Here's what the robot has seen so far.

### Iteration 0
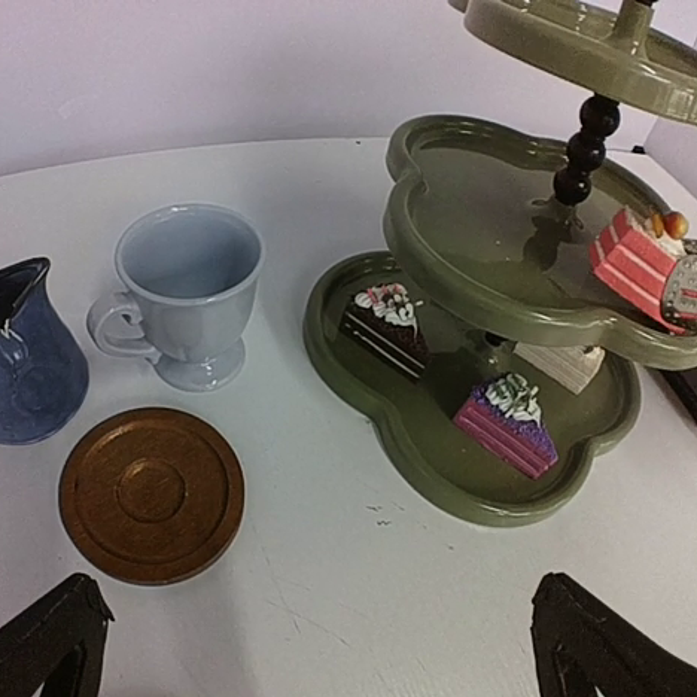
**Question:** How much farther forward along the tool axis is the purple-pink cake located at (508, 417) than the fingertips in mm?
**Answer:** Roughly 194 millimetres.


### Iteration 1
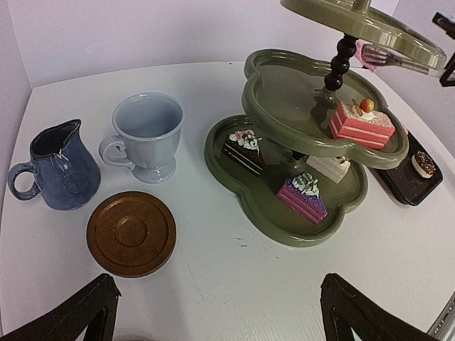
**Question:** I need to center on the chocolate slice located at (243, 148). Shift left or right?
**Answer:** My answer: right.

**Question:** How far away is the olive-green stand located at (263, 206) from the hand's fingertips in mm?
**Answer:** The olive-green stand located at (263, 206) is 231 millimetres away.

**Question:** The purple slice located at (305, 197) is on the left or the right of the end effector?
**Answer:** Right, I think.


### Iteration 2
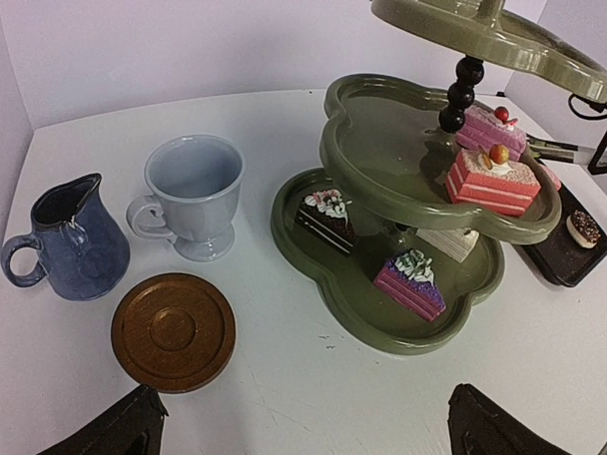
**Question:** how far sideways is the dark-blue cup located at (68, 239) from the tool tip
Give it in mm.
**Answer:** It comes to 195 millimetres to the left.

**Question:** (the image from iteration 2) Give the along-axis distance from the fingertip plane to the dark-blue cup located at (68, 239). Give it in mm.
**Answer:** That'd be 144 millimetres.

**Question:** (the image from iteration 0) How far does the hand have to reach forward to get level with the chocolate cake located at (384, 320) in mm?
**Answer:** 255 millimetres or so.

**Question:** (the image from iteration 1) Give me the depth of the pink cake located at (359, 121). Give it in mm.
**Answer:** It's roughly 199 millimetres from the lens.

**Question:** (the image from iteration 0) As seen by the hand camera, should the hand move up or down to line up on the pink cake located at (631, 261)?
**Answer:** Looks like up.

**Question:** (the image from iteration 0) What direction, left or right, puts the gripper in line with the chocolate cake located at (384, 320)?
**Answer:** Pretty sure it's right.

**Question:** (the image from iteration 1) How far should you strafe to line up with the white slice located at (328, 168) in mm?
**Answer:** Best guess: 168 millimetres to the right.

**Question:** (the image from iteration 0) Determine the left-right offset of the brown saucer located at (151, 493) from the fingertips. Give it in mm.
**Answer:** Probably 99 millimetres to the left.

